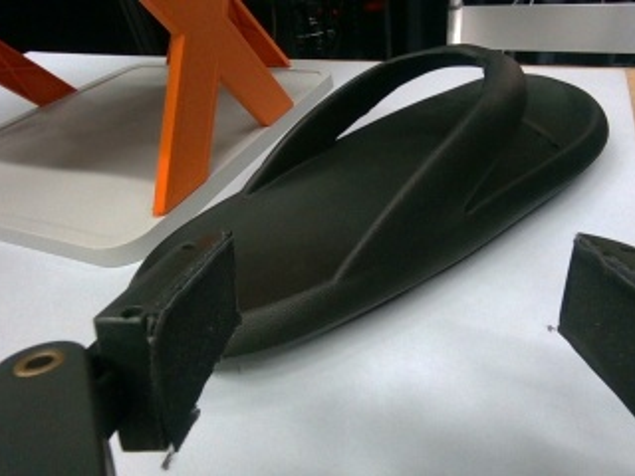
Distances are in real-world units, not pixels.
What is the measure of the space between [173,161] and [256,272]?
9.4 centimetres

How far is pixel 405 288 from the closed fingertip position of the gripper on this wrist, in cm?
6.2

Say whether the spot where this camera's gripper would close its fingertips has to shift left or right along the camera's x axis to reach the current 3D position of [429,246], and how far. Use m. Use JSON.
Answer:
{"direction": "right", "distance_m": 0.026}

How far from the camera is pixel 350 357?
0.163 meters

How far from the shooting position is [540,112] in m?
0.251

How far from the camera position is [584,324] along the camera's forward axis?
88 millimetres

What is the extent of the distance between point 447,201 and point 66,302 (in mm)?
180

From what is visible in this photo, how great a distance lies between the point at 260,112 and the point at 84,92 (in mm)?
232

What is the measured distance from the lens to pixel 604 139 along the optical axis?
0.732ft

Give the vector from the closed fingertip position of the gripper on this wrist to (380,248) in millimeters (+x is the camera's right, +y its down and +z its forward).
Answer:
(5, -2, 51)

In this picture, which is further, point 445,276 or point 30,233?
point 30,233

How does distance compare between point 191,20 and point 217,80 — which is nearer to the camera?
point 191,20

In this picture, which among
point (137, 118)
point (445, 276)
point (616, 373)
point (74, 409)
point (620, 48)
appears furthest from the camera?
point (620, 48)

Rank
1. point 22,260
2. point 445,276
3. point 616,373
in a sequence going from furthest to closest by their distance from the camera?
point 22,260, point 445,276, point 616,373

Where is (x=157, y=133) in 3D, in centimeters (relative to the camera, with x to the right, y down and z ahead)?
(-11.6, -7.6, 32.7)

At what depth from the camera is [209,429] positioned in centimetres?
15.0

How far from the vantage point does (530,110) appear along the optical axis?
255mm

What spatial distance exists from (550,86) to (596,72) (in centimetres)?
11.0

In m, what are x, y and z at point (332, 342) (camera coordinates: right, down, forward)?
(0.006, 0.041, 0.169)

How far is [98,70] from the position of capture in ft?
1.701

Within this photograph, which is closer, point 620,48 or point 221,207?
point 221,207

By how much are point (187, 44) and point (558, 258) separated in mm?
210

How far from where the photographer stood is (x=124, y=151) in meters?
0.311

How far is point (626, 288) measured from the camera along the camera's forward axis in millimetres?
75

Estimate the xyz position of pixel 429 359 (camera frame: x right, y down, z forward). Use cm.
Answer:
(4.2, 4.5, 15.6)

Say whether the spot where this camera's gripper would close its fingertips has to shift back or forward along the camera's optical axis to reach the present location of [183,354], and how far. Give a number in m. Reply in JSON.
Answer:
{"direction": "back", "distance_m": 0.036}

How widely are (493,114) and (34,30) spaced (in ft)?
5.705
